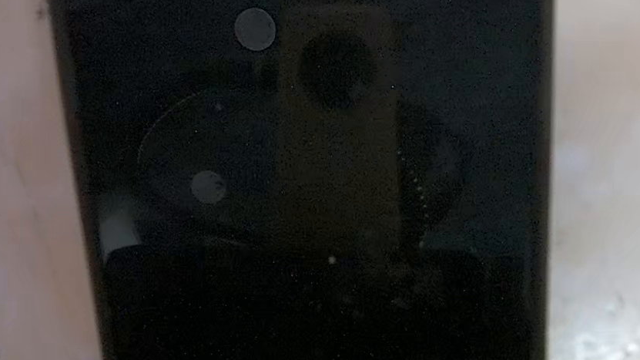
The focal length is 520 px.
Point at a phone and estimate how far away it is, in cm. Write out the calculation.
Position in the image: (306, 36)
Edges: (90, 261), (546, 258)
Apparent span = √((546 − 90)² + (261 − 258)²) = 456 px
Physical span ≈ 7.7 cm
Depth = focal length × physical span / apparent span = 520 × 7.7 / 456 = 8.8 cm
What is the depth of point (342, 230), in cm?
8.6
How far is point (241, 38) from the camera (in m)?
0.08
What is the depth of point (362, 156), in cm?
8.4
